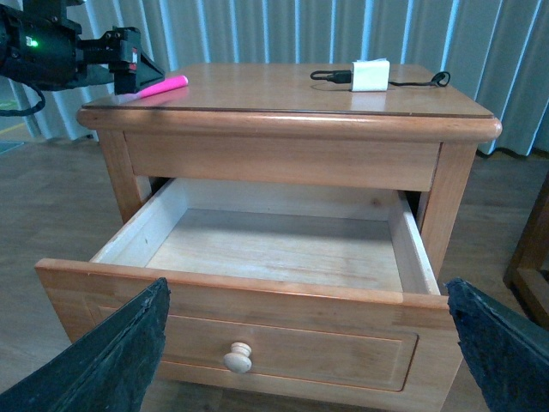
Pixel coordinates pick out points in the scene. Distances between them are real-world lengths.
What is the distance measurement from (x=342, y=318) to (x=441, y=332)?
76 millimetres

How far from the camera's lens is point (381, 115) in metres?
0.36

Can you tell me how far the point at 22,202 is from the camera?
1293mm

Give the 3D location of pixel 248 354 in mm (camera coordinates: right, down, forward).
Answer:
(-24, 128, 301)

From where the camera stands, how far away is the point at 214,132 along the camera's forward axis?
0.39m

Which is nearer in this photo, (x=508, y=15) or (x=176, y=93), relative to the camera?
(x=176, y=93)

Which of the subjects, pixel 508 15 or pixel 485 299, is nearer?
pixel 485 299

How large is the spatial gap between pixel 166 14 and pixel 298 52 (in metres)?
0.62

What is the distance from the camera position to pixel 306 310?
27.3 centimetres

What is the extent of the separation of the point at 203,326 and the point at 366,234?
0.29 m

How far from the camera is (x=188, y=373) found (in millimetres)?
346

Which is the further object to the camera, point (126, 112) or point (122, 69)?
point (126, 112)

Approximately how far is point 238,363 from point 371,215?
0.33 m

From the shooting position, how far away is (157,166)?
1.440 feet

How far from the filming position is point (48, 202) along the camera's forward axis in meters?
1.28

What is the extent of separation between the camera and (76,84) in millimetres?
343

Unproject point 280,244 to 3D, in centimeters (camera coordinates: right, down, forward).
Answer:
(0.7, 4.9, 49.4)

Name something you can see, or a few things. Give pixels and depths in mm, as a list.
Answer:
- open drawer (300,336): 289 mm
